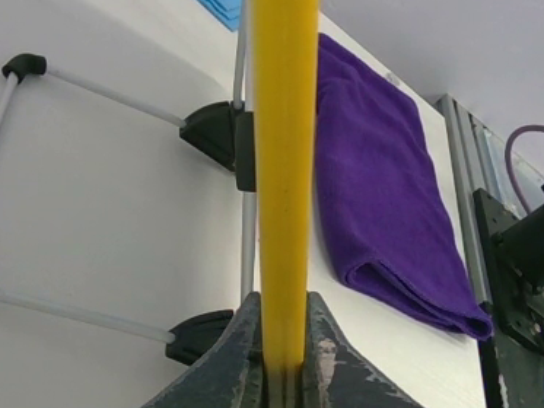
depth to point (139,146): 0.362 m
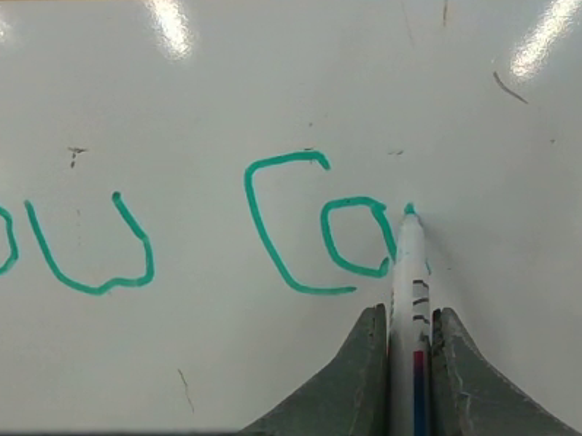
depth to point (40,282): 0.227 m
